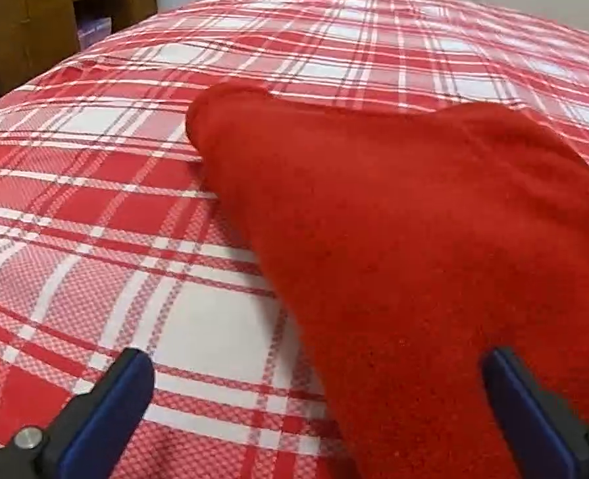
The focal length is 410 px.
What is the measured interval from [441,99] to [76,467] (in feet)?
1.235

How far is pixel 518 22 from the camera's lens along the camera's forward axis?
0.832 metres

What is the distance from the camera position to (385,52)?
1.493 feet

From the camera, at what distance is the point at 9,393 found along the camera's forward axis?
0.118m

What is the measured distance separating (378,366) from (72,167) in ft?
0.752

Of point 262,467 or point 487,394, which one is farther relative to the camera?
point 262,467

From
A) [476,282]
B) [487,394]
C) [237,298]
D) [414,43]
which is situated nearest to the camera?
[487,394]

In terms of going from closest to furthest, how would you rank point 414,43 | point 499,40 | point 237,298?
1. point 237,298
2. point 414,43
3. point 499,40

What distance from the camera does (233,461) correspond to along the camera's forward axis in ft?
0.381

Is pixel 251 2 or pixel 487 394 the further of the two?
pixel 251 2

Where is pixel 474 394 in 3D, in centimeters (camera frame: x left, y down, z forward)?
(-4.7, 4.1, 9.2)

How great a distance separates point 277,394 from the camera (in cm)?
13.5

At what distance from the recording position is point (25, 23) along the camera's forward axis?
3.696 ft

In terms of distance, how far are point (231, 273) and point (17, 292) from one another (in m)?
0.104

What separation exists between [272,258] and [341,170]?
0.149 feet

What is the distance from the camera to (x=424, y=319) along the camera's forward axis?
0.352 ft

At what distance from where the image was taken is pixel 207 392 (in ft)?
0.439

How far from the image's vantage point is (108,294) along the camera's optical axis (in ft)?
0.526

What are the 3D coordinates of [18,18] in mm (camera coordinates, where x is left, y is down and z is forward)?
(1090, -849, 1109)

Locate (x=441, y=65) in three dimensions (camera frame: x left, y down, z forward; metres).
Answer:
(-0.173, -0.208, 0.425)

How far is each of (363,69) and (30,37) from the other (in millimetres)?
1496

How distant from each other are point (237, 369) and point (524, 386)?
0.098m

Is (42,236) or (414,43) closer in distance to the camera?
(42,236)
